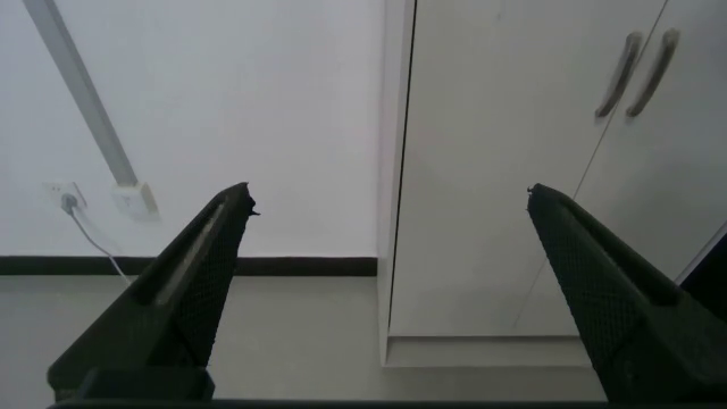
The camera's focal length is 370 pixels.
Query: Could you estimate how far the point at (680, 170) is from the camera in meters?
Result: Approx. 0.382 m.
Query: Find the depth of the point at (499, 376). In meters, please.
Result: Approx. 0.639 m.
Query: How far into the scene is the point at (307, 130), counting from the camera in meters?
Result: Approx. 0.574 m.
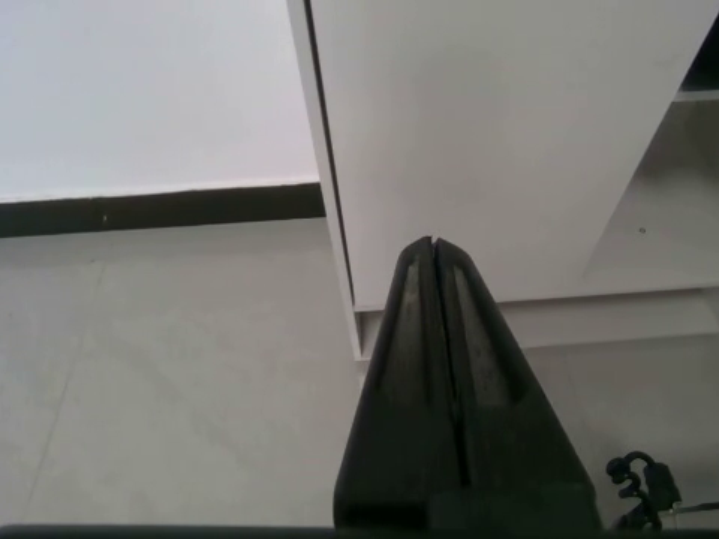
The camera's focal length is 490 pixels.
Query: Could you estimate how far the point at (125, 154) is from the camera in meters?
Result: Approx. 0.527 m.
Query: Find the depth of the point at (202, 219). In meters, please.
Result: Approx. 0.597 m.
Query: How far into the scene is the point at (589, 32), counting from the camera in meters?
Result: Approx. 0.224 m.
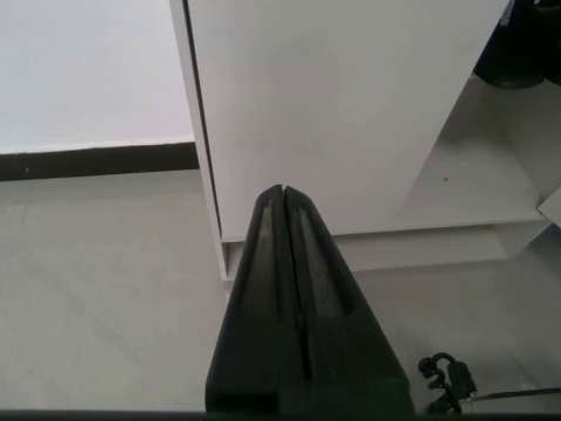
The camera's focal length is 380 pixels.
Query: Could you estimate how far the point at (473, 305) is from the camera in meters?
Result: Approx. 0.503 m.
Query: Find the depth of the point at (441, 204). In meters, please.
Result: Approx. 0.442 m.
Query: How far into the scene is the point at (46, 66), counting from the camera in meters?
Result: Approx. 0.431 m.
